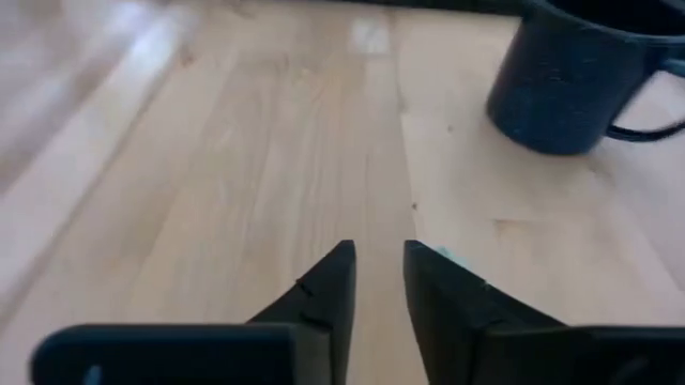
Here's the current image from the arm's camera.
Q: What's the fingertip-to-target distance if the target is the black mug?
A: 182 millimetres
